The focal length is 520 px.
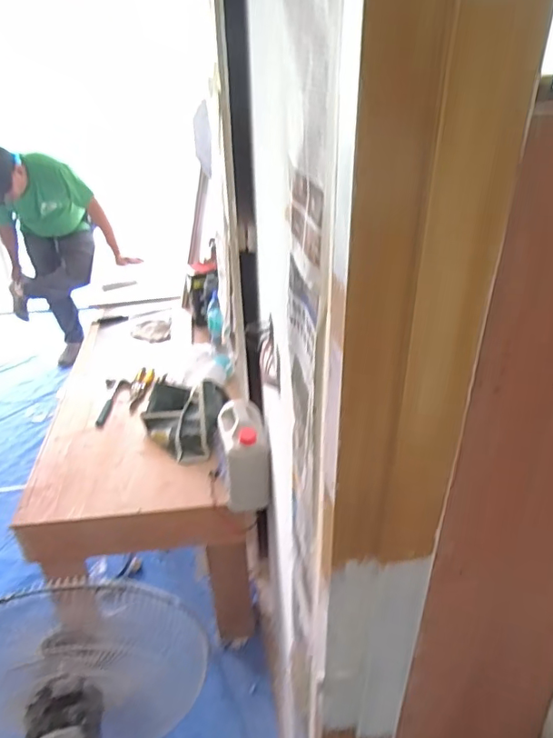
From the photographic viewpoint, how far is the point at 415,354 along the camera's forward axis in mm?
373

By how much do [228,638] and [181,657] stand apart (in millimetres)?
706

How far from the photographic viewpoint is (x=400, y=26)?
268mm

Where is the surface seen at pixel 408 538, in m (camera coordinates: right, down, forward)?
(0.121, 0.156, 0.482)

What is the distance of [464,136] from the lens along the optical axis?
29.2 cm

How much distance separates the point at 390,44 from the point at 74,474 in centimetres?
140.7

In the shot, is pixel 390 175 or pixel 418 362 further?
pixel 418 362

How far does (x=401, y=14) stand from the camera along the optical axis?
0.868 ft

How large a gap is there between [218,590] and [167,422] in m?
0.506

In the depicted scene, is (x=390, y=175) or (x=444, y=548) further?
(x=444, y=548)

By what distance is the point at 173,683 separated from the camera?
959 millimetres

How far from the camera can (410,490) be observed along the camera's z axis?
45.1cm

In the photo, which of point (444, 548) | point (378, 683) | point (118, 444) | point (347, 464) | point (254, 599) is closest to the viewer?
point (347, 464)

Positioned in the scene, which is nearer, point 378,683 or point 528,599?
point 378,683

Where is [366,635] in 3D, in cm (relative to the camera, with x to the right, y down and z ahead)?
(9.6, 28.6, 56.4)

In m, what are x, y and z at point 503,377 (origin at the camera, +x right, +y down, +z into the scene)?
(0.282, 0.011, 0.651)

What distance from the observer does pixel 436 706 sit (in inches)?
38.75

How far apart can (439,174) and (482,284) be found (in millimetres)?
80

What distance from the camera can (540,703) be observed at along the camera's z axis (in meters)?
1.027

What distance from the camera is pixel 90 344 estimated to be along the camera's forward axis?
6.835ft

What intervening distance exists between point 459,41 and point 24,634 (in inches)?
73.73

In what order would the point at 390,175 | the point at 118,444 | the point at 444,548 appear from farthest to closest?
the point at 118,444
the point at 444,548
the point at 390,175

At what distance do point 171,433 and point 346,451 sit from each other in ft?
3.819
